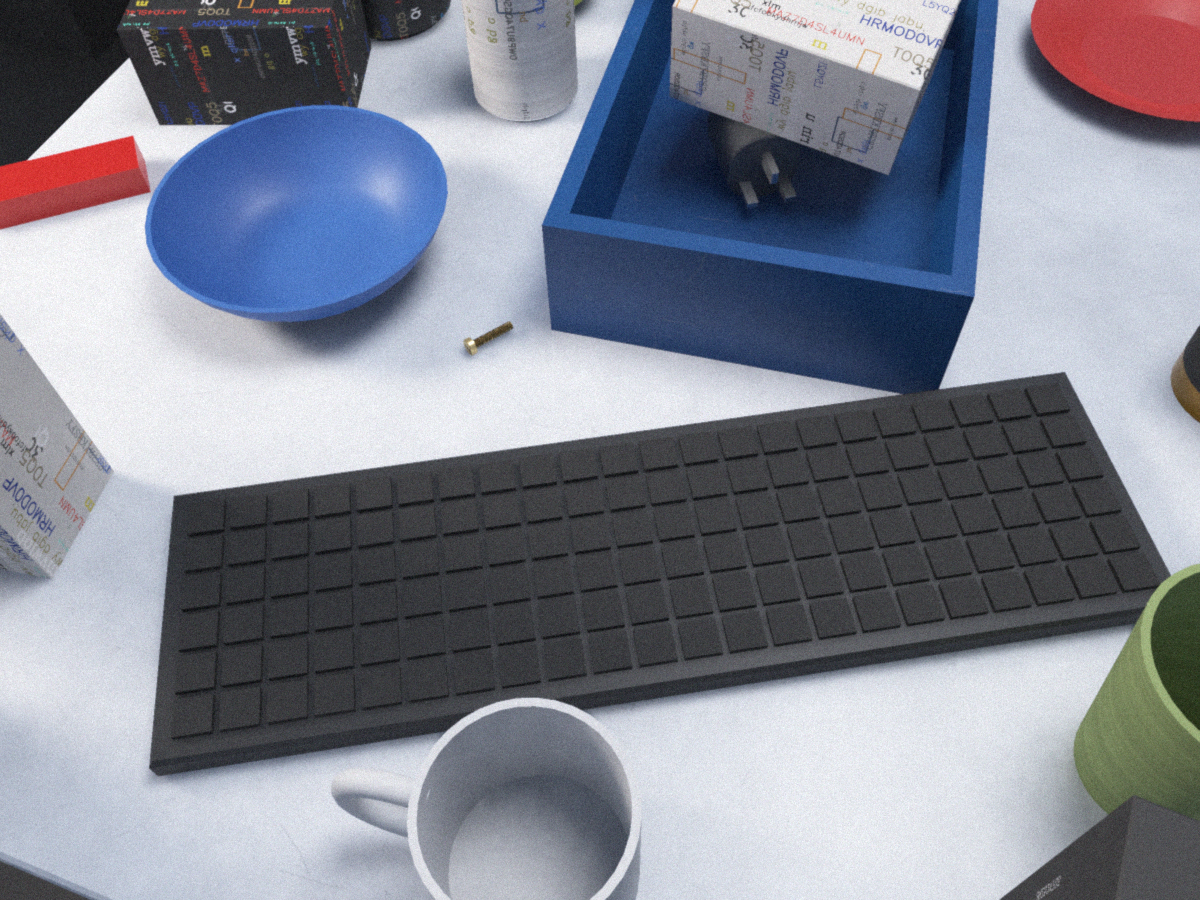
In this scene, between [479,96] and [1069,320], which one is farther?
[479,96]

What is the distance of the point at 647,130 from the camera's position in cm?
65.0

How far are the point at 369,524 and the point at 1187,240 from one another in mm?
470

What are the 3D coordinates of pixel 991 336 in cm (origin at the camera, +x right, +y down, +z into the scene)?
(20.4, -5.9, 55.4)

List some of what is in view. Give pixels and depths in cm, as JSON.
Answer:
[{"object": "bowl", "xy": [297, 212], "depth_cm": 61.4}, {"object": "mug", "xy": [513, 807], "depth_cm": 41.7}]

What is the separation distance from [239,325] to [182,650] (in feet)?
0.646

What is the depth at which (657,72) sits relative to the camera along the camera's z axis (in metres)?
0.660

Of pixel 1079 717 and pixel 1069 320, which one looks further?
pixel 1069 320

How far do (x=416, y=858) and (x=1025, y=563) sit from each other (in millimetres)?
283

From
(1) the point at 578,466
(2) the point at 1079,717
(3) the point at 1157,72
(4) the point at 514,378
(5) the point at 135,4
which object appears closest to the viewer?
(2) the point at 1079,717

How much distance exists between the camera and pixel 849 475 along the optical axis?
49.0 centimetres

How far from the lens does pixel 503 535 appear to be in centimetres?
47.3

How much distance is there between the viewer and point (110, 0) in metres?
2.189

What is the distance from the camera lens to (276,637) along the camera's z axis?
1.473 feet

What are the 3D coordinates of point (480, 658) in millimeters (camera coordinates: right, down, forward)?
(-49, 86, 439)

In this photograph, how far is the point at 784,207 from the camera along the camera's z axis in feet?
1.996

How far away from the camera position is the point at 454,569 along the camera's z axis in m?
0.463

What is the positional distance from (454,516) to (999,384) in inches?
10.67
